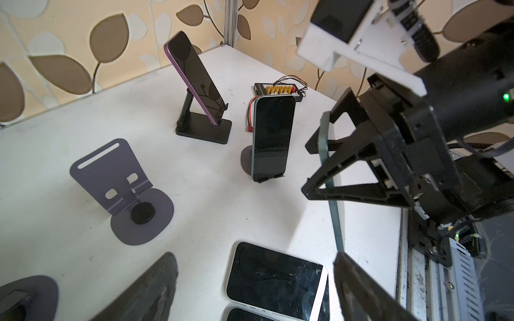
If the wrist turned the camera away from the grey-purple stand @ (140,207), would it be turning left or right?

right

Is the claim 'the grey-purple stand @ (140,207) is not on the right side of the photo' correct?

yes

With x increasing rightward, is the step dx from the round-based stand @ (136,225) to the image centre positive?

yes

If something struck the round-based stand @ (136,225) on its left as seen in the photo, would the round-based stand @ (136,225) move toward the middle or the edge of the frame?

the middle

